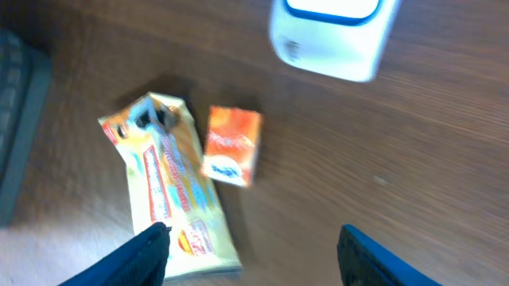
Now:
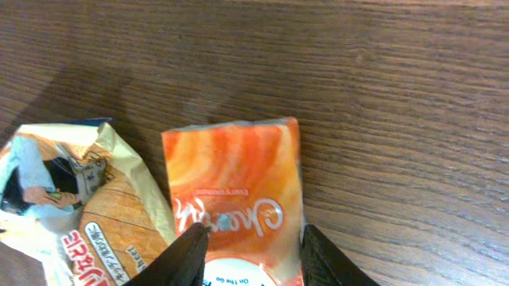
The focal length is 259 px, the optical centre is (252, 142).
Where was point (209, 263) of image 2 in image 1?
[217, 157]
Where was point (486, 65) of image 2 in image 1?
[325, 109]
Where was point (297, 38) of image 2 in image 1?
[267, 85]
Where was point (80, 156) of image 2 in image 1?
[171, 111]
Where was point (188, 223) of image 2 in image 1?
[210, 141]
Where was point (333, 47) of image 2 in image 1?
[279, 91]
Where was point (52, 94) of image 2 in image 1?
[156, 83]
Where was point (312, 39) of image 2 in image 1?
[272, 86]
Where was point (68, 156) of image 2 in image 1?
[166, 110]
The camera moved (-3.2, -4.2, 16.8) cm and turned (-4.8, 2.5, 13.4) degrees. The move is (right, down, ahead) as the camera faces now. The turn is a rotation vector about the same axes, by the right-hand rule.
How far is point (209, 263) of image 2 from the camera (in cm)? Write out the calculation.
Match in image 1: (217, 157)
Lens distortion: small
Corrected for the turn = (217, 157) rotated by (4.8, -2.5, -13.4) degrees = (208, 145)
Shift in y = 145 - 263 = -118 px
Pixels from centre = 145 - 142 = 3 px
Depth = (focal length × move down - pixels from centre × move ahead) / shift = (259 × (-4.2) - 3 × 16.8) / (-118) = (-1087.8 - 50.4) / (-118) = -1138.2 / (-118) = 9.6 cm
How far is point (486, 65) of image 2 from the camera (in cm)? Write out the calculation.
Match in image 1: (325, 109)
Lens distortion: small
Corrected for the turn = (325, 109) rotated by (4.8, -2.5, -13.4) degrees = (302, 72)
Shift in x = 302 - 486 = -184 px
Pixels from centre = 302 - 252 = 50 px
Depth = (focal length × move right - pixels from centre × move ahead) / shift = (259 × (-3.2) - 50 × 16.8) / (-184) = (-828.8 - 840) / (-184) = -1668.8 / (-184) = 9.1 cm
